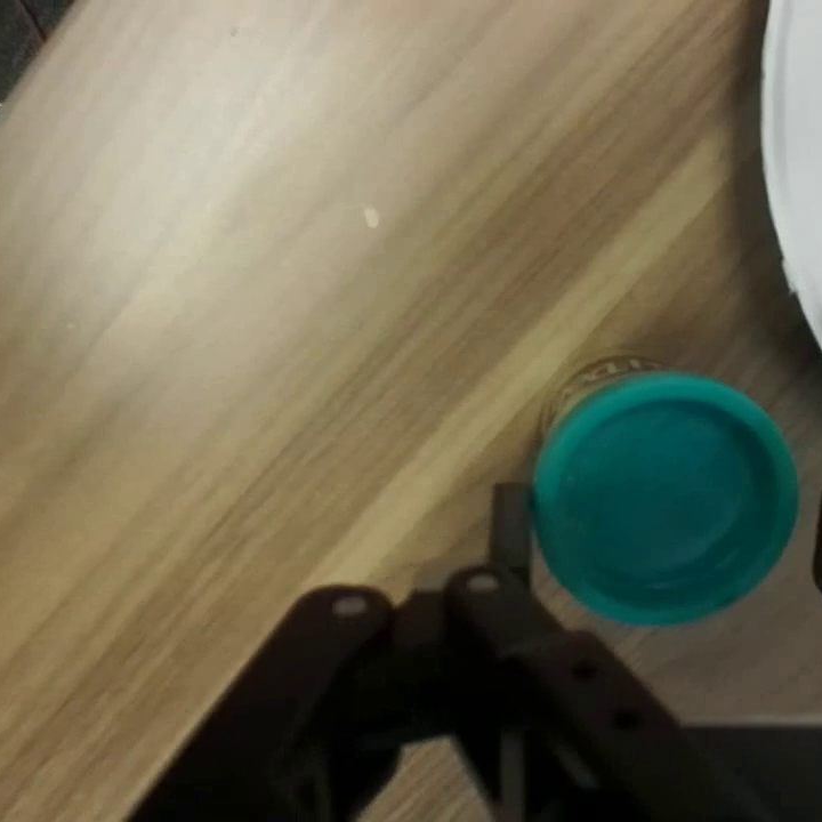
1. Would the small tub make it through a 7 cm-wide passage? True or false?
True.
